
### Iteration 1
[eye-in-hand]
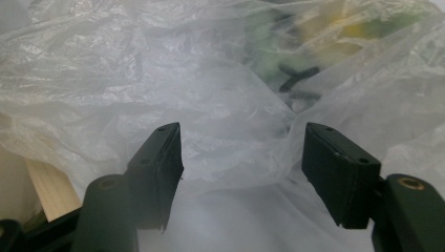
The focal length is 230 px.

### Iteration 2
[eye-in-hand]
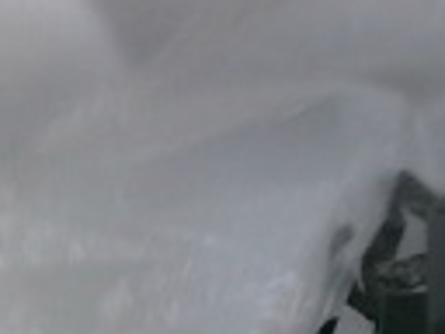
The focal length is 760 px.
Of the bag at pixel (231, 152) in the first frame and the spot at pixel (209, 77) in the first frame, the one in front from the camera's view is the bag at pixel (231, 152) in the first frame.
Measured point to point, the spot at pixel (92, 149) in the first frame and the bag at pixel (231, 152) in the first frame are 9.2 cm apart.
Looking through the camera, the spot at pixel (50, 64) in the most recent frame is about 17.2 cm away.
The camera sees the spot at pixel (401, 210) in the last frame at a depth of 11.5 cm.
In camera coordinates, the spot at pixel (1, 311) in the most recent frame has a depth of 13.4 cm.
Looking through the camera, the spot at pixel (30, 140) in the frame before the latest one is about 15.5 cm away.
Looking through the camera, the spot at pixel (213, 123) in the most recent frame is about 14.1 cm away.
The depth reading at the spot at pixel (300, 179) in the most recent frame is 13.0 cm.
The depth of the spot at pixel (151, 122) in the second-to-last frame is 16.5 cm.
